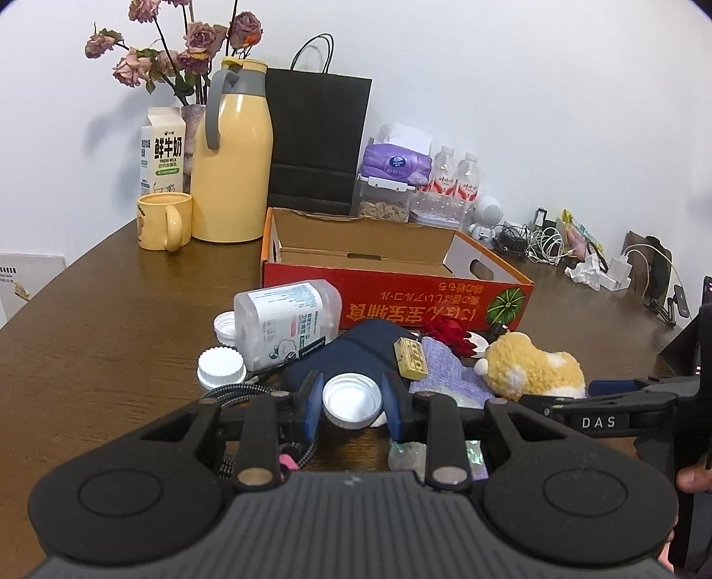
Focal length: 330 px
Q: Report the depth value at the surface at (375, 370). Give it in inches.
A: Its depth is about 10 in.
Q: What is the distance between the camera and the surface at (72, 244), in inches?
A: The depth is 27 in.
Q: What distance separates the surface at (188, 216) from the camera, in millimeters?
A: Close to 485 mm.
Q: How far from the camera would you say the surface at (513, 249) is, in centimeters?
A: About 81 cm.
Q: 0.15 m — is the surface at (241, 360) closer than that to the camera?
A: no
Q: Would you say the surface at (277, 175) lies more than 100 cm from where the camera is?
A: no
